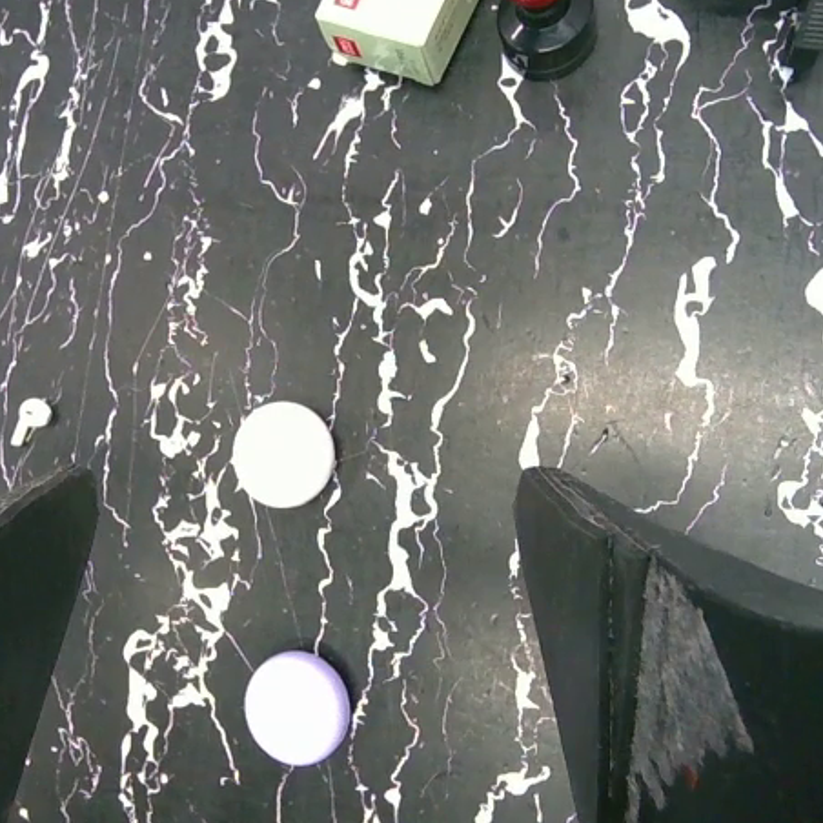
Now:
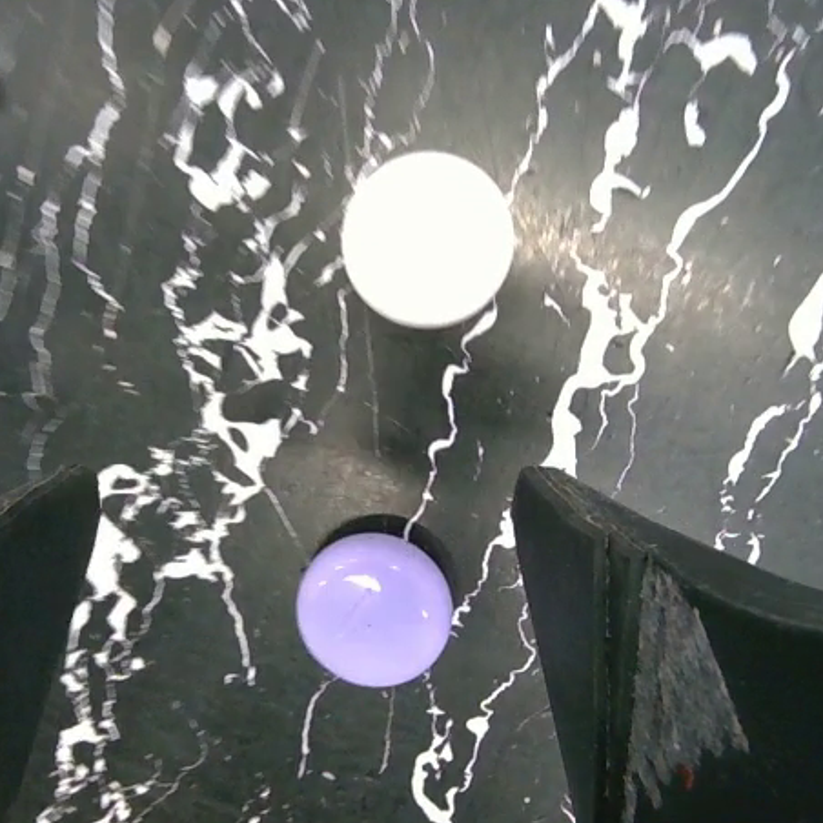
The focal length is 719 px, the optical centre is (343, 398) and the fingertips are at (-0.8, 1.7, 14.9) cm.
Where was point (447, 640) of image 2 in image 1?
[355, 727]
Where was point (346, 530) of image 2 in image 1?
[276, 651]
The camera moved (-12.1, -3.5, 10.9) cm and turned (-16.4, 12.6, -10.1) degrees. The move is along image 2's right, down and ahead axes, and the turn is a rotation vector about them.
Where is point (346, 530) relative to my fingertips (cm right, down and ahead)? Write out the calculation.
Same point in image 1: (276, 651)
Lens distortion: small
Without the rotation = (276, 651) rotated by (16.4, -12.6, 10.1) degrees = (93, 413)
Shift in x = 93 − 346 = -253 px
Pixels from centre = 93 − 343 = -250 px
Depth = (focal length × move right − pixels from centre × move ahead) ÷ shift = (719 × (-12.1) − (-250) × 10.9) ÷ (-253) = (-8699.9 − (-2725)) ÷ (-253) = -5974.9 ÷ (-253) = 23.6 cm
Right of the camera = (x − centre x) × depth ÷ focal length = (346 − 343) × 23.6 ÷ 719 = 0.1 cm
Down from the camera = (y − centre y) × depth ÷ focal length = (530 − 398) × 23.6 ÷ 719 = 4.3 cm
Offset = (right, down, depth) − fingertips = (0.1, 4.3, 23.6) − (-0.8, 1.7, 14.9) = (0.9, 2.6, 8.7) cm
Would the fingertips close on that exact spot? no
